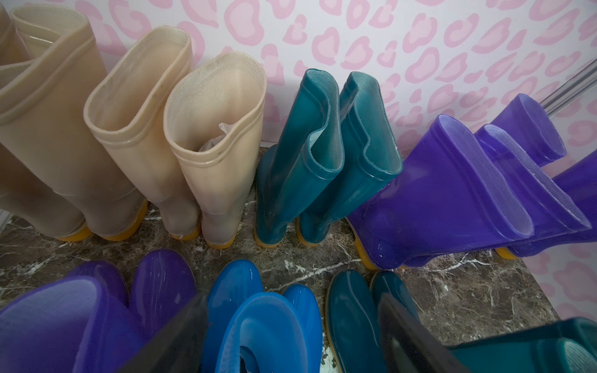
Turn this picture upside down. Is the purple boot @ (448, 207) then on the right or left of the dark teal rain boot @ (301, 163)?
Left.
If paper is unrolled rightward across the image from beyond both, which of the purple boot @ (448, 207) or the dark teal rain boot @ (301, 163) vanishes under it second?
The purple boot.
